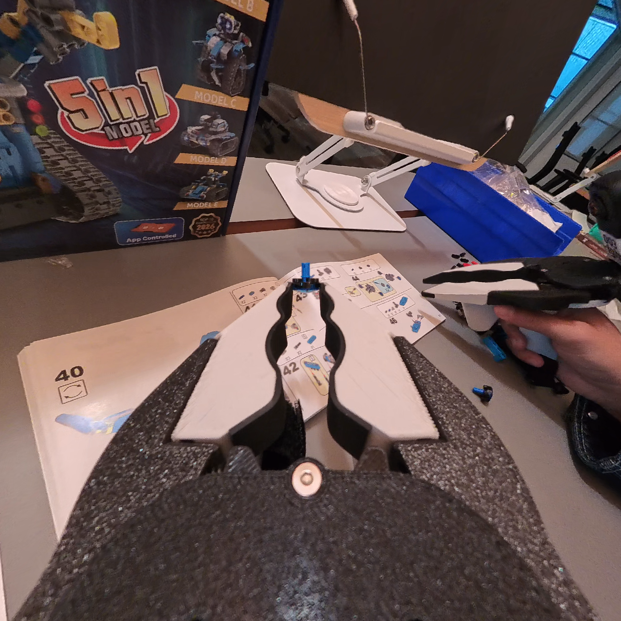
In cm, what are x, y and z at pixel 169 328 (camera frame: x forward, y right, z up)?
(19.3, -10.5, -1.3)

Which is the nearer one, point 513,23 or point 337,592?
point 337,592

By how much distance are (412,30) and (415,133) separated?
0.265 ft

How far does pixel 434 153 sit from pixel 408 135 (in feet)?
0.21

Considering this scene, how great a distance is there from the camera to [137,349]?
0.18m

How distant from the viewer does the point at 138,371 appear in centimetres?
16.9

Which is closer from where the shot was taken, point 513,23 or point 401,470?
point 401,470

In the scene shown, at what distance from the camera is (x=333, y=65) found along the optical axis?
0.22 m

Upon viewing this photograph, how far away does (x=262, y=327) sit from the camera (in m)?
0.10

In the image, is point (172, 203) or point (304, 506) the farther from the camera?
point (172, 203)

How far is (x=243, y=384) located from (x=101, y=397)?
0.436ft

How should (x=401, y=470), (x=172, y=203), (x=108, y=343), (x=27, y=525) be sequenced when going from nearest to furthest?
(x=401, y=470) → (x=27, y=525) → (x=108, y=343) → (x=172, y=203)

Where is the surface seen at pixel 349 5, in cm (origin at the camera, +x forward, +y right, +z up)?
(19.9, 3.0, 23.2)

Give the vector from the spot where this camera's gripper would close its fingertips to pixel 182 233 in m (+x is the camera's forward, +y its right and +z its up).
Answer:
(0.094, -0.121, 0.058)

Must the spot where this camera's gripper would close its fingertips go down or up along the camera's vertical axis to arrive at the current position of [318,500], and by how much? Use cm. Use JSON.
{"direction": "down", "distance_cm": 5.1}

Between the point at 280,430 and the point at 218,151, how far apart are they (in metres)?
0.21

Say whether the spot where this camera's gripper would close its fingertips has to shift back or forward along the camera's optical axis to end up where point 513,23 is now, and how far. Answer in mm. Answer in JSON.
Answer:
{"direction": "forward", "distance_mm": 138}

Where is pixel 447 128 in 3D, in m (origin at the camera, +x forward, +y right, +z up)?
(0.317, 0.166, 0.221)

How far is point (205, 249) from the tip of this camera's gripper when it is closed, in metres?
0.16

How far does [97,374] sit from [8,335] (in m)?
0.06

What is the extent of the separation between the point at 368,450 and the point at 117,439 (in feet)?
0.20

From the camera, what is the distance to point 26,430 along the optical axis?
0.14m

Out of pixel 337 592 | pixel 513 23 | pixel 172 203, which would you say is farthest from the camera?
pixel 513 23

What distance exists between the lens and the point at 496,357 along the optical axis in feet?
1.03

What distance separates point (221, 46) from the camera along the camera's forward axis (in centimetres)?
14.9

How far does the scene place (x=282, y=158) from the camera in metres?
2.05

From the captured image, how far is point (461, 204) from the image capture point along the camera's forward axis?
477mm
